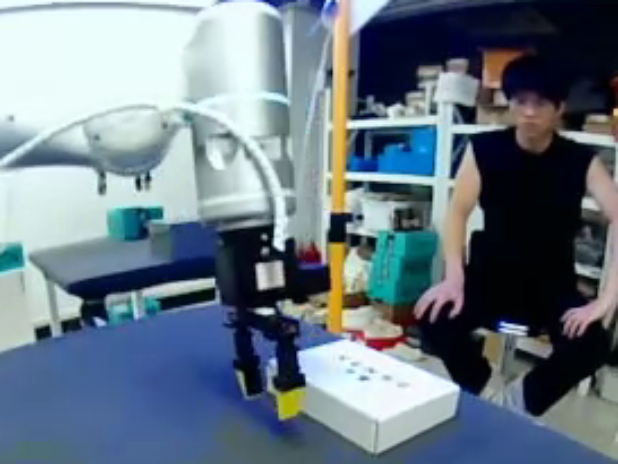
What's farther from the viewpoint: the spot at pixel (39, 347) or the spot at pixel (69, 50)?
The spot at pixel (69, 50).

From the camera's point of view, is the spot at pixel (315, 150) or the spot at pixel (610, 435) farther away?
The spot at pixel (315, 150).

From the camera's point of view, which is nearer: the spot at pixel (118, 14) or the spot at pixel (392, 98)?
The spot at pixel (118, 14).

